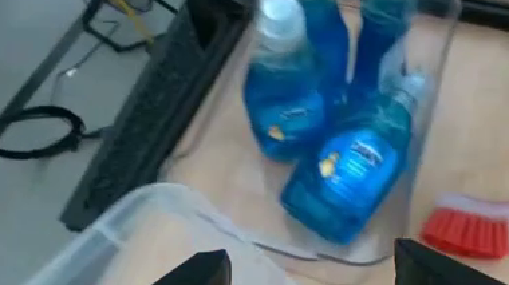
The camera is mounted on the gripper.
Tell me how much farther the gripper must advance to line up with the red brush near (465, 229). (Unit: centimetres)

21 centimetres

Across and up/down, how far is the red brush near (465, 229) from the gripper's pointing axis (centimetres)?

Right by 14 centimetres, then down by 10 centimetres

